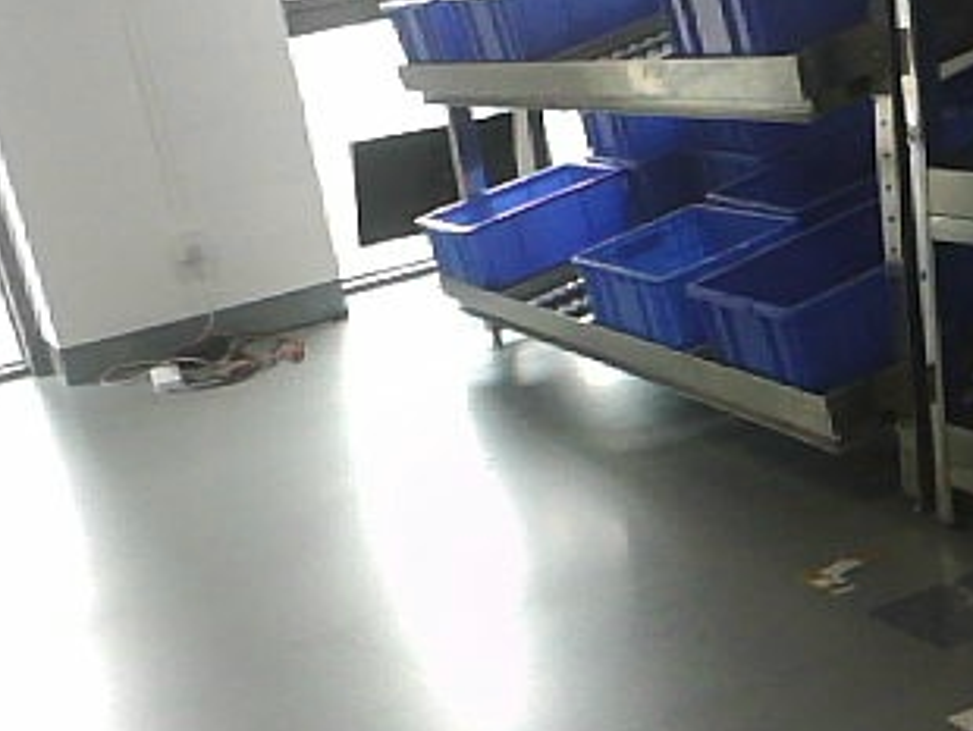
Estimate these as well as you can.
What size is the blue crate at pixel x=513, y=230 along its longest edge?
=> 51 centimetres
